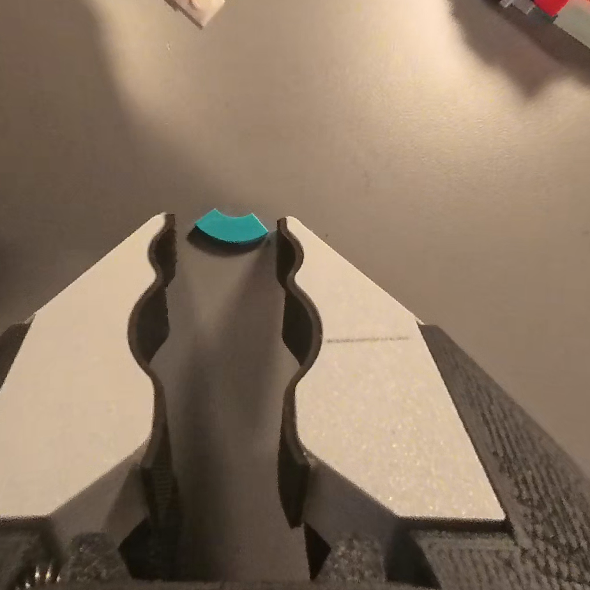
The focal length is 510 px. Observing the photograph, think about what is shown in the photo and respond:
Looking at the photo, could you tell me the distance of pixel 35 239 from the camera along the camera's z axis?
14.4cm

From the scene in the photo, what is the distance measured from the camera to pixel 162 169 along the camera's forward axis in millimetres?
155

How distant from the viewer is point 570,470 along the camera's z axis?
7.6 centimetres

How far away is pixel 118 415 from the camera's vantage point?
7.5 cm

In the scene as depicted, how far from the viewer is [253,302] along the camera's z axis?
0.150 meters

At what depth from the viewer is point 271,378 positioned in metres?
0.146

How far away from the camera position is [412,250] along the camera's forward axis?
0.530ft
